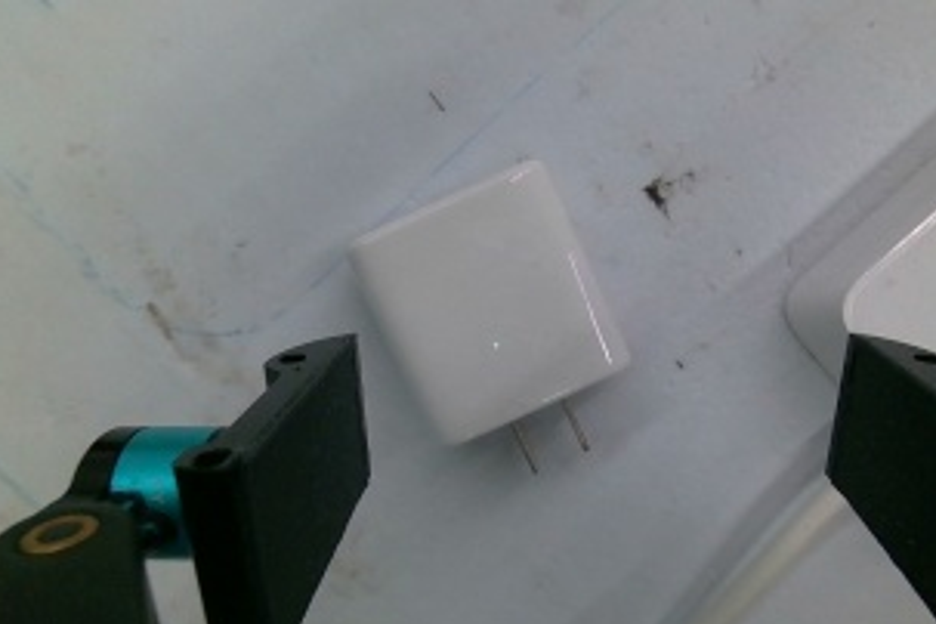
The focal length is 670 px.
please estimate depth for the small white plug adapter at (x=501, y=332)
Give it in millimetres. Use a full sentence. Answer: The depth of the small white plug adapter at (x=501, y=332) is 149 millimetres.
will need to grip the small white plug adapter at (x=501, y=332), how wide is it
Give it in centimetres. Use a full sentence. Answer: The real width of the small white plug adapter at (x=501, y=332) is roughly 4.6 centimetres.
